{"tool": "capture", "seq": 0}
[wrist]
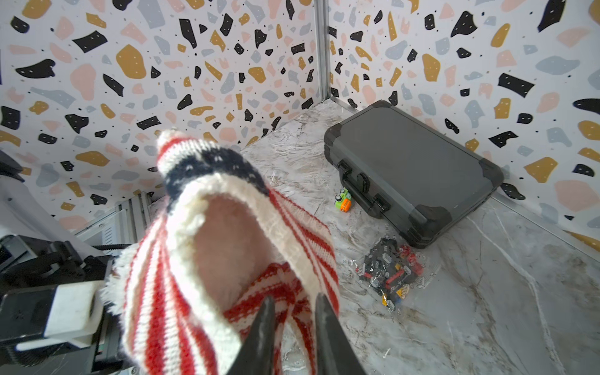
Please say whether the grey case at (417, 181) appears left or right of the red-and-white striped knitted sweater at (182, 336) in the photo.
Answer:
right
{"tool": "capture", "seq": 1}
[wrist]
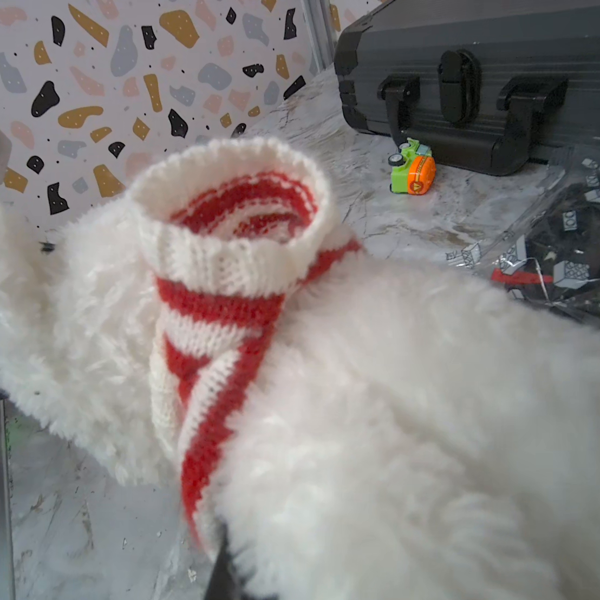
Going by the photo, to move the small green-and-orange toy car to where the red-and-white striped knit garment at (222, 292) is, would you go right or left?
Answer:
left
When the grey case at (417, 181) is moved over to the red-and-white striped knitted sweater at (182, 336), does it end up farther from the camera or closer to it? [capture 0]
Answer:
closer
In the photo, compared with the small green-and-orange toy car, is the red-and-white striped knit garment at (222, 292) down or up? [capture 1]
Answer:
down
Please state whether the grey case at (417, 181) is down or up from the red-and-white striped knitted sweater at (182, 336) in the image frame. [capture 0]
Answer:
up
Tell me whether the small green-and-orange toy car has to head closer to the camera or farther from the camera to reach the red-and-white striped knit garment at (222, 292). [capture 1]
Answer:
closer
